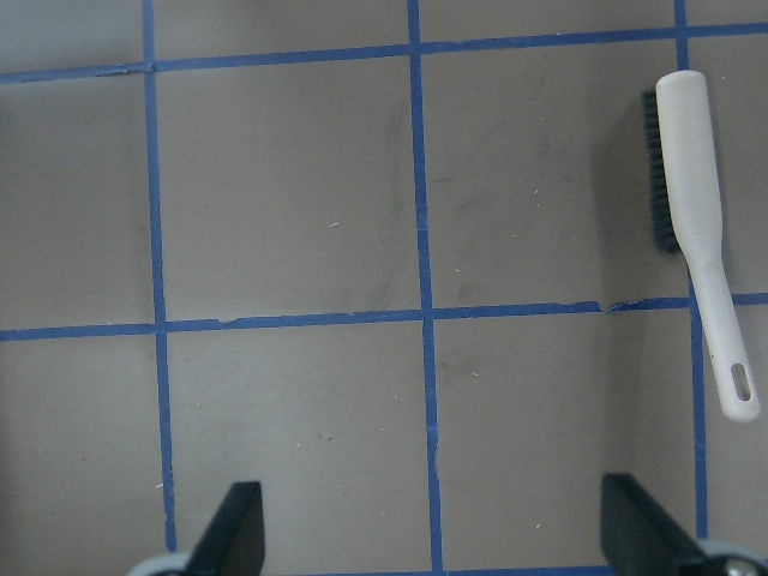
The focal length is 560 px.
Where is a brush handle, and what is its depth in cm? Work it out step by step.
Position in the image: (681, 90)
Opposite edges: (675, 72), (733, 419)
Apparent size = sqrt((733 - 675)**2 + (419 - 72)**2) = 352 px
True size ~ 26.9 cm
Distance = focal length * true size / apparent size = 560 * 26.9 / 352 = 42.8 cm
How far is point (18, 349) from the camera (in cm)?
51.4
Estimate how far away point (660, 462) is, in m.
0.49
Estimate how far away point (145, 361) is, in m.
0.51
